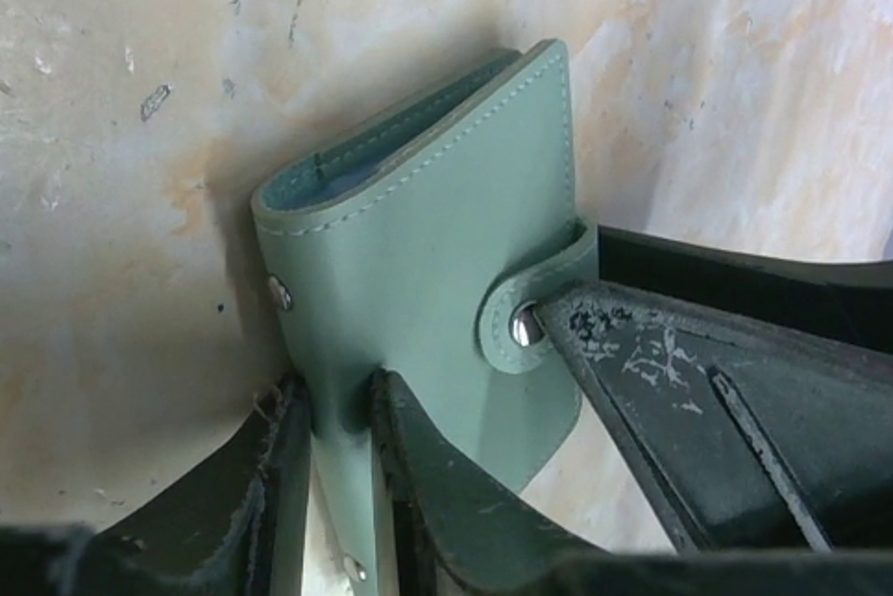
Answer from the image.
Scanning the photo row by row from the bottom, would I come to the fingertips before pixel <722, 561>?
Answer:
Nope.
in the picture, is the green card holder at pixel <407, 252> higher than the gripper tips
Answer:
Yep.
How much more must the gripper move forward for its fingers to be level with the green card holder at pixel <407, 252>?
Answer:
1.3 centimeters.
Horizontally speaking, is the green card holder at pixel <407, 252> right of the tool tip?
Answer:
Yep.
